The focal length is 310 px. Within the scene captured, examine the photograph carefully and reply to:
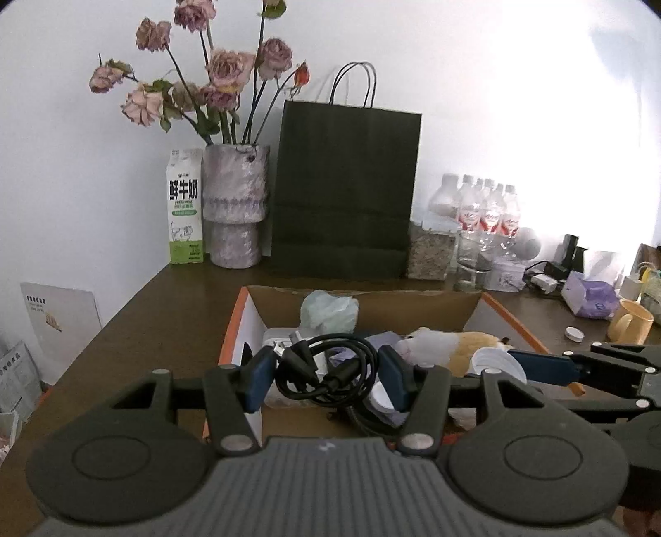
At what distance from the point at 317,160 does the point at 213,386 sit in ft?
1.644

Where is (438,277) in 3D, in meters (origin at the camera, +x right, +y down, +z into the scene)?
(0.233, 0.002, 0.623)

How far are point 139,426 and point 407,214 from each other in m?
0.555

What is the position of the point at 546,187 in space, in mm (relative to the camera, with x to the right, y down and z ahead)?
(583, -237, 646)

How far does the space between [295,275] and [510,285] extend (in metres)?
0.466

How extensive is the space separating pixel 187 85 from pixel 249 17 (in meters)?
0.228

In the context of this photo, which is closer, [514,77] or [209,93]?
[209,93]

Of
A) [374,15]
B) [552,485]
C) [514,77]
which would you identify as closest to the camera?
[552,485]

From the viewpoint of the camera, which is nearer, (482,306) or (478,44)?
(482,306)

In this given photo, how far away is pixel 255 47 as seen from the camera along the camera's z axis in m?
0.516

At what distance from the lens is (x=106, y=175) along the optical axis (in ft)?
1.984

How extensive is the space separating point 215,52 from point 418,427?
508 mm

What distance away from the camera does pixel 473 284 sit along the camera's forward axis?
1.926 feet

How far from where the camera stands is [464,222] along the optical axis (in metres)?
0.622

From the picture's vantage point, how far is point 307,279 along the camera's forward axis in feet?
1.915

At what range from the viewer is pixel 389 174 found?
0.529 metres

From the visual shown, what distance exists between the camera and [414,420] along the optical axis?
68 mm

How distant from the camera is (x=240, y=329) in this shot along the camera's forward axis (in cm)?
29.7

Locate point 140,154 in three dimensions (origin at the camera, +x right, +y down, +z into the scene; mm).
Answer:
(-446, -290, 594)

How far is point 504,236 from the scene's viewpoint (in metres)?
0.647

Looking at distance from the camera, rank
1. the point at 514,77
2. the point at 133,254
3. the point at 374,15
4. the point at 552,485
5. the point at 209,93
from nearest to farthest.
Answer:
the point at 552,485 → the point at 209,93 → the point at 374,15 → the point at 514,77 → the point at 133,254

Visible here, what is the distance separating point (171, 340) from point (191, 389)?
1.056 ft

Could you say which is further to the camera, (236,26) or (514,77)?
(514,77)
